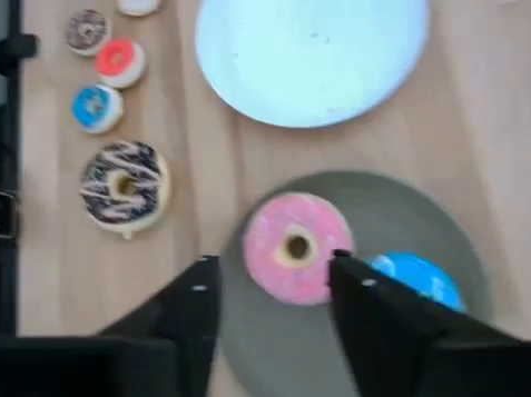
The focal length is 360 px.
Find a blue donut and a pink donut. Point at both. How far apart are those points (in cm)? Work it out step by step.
Blue donut: at (416, 278), depth ≈ 24.8 cm
Pink donut: at (296, 247), depth ≈ 27.1 cm
Gap in the image plane ≈ 8.2 cm
Depth gap = 27.1 − 24.8 = 2.3 cm
Total distance = √(gap in the image plane² + depth gap²) = √(8.2² + 2.3²) = 8.5 cm
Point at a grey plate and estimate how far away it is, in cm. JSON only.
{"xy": [383, 217], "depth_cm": 28.0}
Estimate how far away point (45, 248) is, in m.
0.342
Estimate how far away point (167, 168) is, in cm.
31.5
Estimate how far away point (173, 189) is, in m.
0.329
